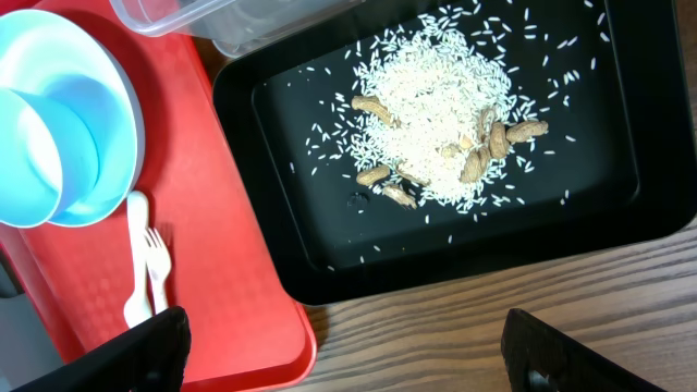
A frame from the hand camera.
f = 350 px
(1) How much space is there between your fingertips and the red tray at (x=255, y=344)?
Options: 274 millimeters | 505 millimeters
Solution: 274 millimeters
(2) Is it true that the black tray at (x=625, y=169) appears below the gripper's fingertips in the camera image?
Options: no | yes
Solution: no
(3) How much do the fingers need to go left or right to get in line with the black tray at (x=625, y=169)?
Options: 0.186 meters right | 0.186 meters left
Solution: 0.186 meters right
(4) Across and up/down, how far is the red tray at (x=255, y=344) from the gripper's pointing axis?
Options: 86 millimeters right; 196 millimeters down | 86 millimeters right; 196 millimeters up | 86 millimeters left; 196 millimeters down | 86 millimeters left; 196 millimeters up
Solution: 86 millimeters left; 196 millimeters down
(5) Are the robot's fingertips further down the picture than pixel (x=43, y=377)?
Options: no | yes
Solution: no
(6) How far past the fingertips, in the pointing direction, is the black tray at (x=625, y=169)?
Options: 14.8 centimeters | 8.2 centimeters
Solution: 14.8 centimeters
